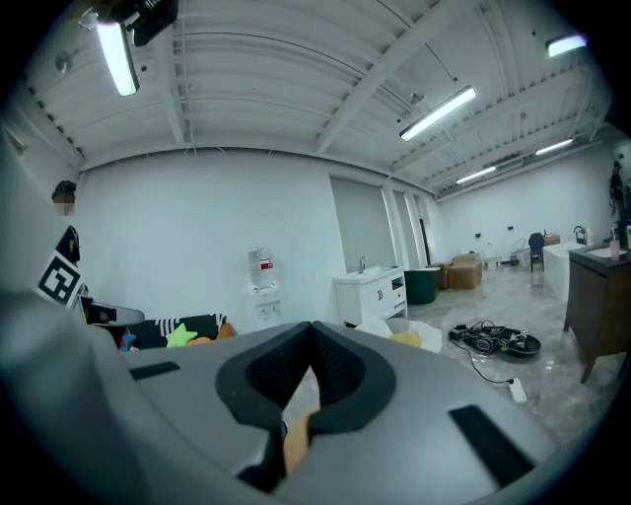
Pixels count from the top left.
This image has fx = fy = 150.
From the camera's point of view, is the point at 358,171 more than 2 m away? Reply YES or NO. YES
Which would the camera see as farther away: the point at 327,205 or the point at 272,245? The point at 327,205 lies farther out.
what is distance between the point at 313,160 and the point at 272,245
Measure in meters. It's about 1.55 m.
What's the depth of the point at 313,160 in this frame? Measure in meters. Approximately 2.22 m.
